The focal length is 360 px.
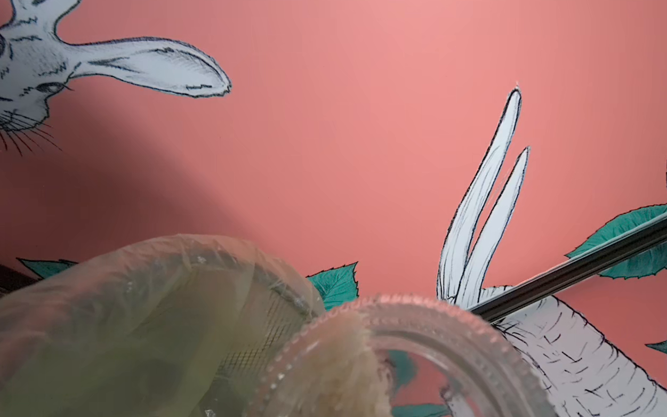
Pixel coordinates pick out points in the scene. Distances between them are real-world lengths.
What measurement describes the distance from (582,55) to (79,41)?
1.611ft

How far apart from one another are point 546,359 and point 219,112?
0.667 meters

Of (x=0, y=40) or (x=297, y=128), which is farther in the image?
(x=297, y=128)

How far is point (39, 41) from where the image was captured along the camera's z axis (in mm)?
314

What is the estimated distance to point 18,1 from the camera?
0.298 metres

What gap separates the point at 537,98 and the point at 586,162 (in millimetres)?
171

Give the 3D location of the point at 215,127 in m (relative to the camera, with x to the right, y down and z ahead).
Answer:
(-0.109, -0.070, 0.380)

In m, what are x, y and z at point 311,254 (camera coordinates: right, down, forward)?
(-0.028, 0.063, 0.518)

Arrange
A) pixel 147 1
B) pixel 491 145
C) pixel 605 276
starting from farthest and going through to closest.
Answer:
pixel 605 276, pixel 491 145, pixel 147 1

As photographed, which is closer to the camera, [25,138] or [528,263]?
[25,138]

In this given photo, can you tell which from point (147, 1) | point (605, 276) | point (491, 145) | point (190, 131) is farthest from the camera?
point (605, 276)

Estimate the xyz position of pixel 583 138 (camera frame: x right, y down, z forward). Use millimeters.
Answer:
(361, -96, 474)

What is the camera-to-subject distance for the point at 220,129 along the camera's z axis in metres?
0.381

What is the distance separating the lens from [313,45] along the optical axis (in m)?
0.348

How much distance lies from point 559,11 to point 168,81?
390 mm

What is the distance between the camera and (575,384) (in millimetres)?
563

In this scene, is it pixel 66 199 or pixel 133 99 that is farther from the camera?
pixel 66 199

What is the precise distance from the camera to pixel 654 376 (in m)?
0.511

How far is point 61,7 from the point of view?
0.995ft

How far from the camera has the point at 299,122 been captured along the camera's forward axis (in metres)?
0.391

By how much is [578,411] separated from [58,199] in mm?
776

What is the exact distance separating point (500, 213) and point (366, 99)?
30.1 cm

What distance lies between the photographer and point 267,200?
44.4 centimetres
